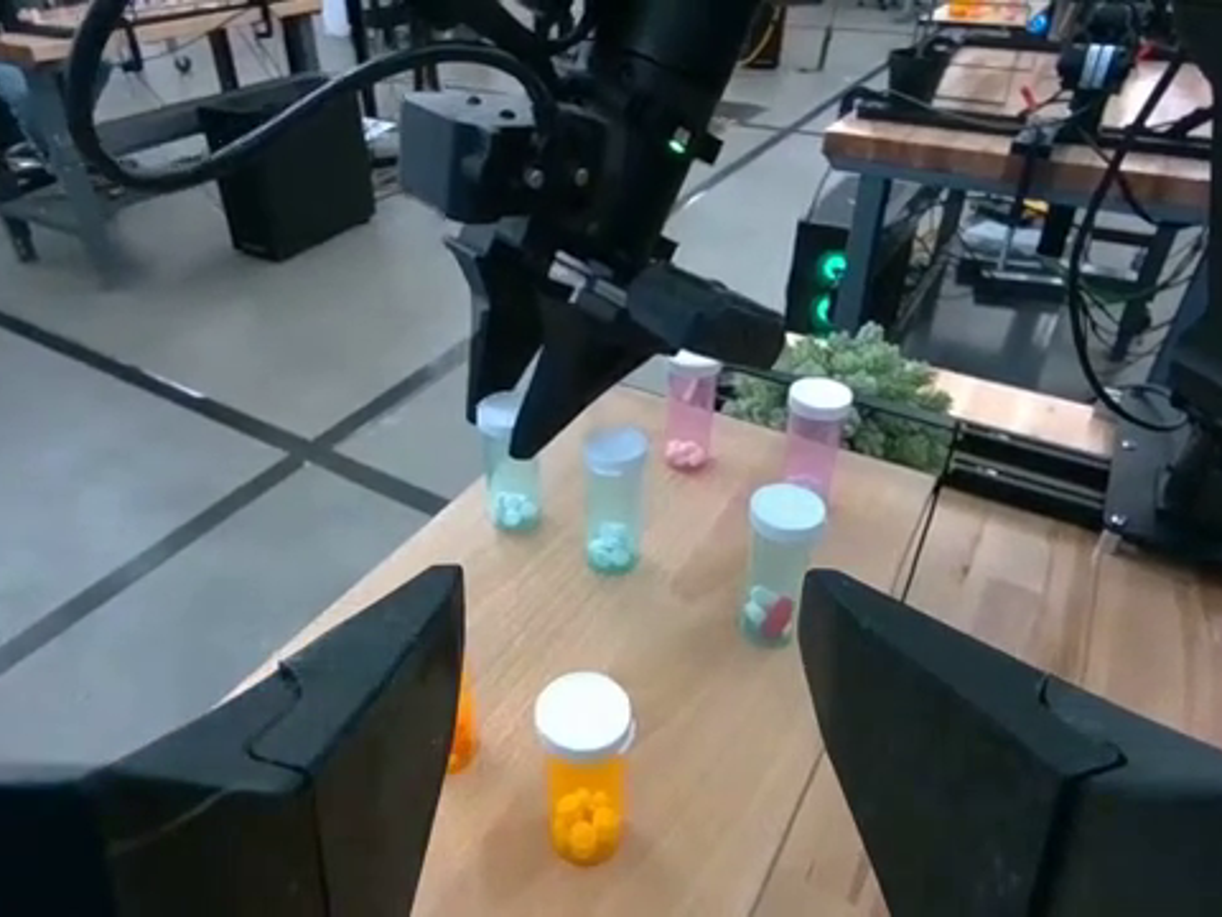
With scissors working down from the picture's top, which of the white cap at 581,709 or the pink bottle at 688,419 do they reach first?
The pink bottle
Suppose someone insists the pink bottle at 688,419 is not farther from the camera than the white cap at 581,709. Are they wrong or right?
Wrong
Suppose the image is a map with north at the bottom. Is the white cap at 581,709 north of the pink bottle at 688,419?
Yes
